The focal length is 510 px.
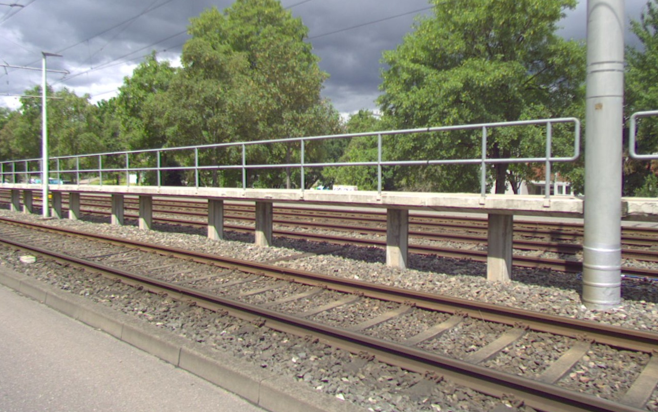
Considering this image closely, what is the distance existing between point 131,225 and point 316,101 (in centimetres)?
1418

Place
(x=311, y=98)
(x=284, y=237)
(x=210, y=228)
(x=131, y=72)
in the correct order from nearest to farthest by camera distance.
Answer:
(x=284, y=237), (x=210, y=228), (x=311, y=98), (x=131, y=72)

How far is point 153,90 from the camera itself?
36154mm

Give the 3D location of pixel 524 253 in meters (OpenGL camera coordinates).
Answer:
(3.40, -0.81, -8.80)

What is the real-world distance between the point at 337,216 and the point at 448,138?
9.61 m

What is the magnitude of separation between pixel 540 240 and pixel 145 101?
100 feet

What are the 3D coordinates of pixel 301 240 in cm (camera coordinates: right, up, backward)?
(-57, -70, -1083)

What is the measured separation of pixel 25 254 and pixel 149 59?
30.8 meters

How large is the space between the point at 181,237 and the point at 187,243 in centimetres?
66

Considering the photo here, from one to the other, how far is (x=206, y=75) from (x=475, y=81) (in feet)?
55.1

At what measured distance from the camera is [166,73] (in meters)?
36.0

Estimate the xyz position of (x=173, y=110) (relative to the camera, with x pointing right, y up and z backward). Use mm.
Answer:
(-9051, 5439, -29943)

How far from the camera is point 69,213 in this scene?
20.3 meters

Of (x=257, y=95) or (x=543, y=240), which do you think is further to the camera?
(x=257, y=95)

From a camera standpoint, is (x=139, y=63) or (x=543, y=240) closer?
(x=543, y=240)

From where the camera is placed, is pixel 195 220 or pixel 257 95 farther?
pixel 257 95

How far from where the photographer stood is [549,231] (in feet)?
38.4

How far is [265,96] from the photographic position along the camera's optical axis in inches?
1082

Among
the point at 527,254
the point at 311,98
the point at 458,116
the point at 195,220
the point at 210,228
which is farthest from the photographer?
the point at 311,98

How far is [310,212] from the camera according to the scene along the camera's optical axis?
17.6 meters

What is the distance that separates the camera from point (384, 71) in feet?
96.6

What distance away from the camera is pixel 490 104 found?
2731 cm

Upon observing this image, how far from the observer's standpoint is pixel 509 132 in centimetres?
2379
